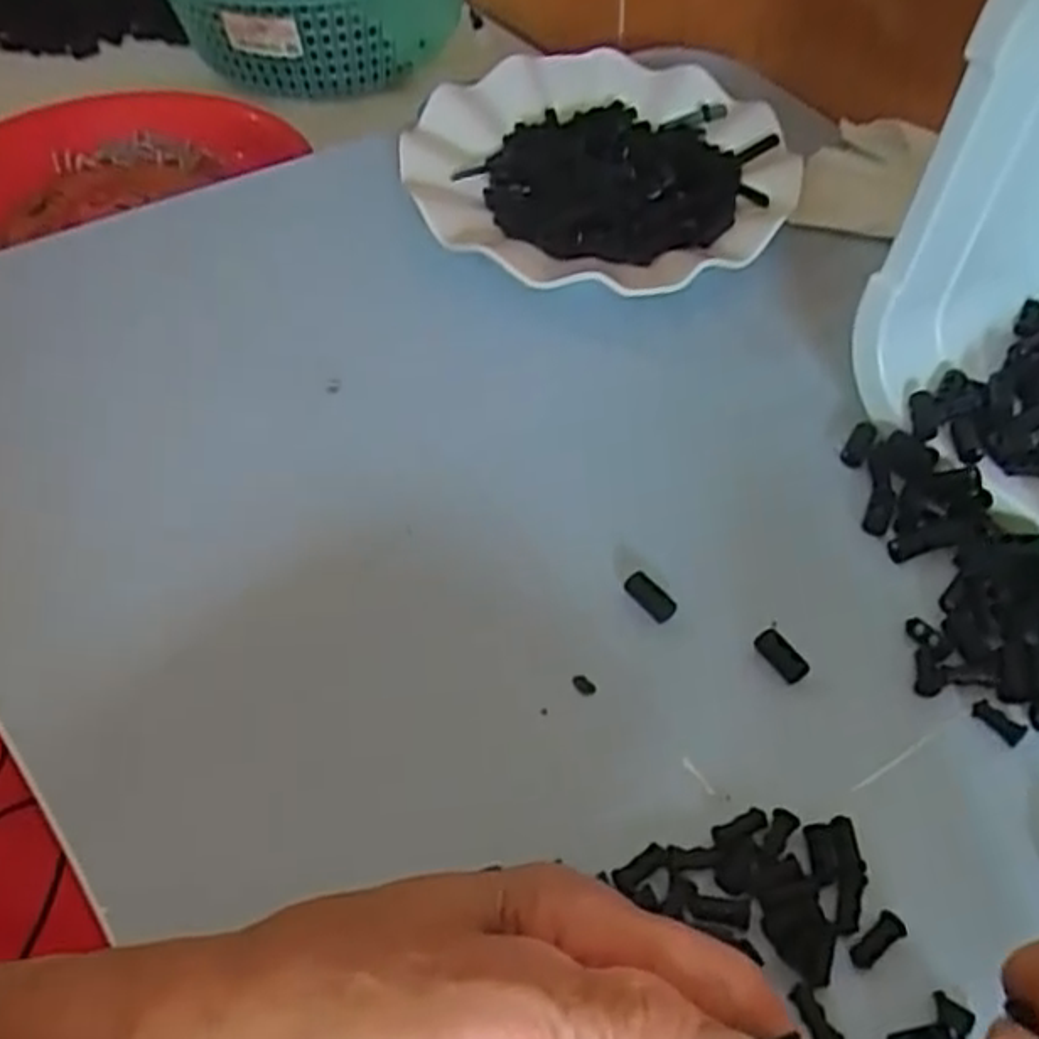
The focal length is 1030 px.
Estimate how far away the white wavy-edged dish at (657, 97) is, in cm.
47.9
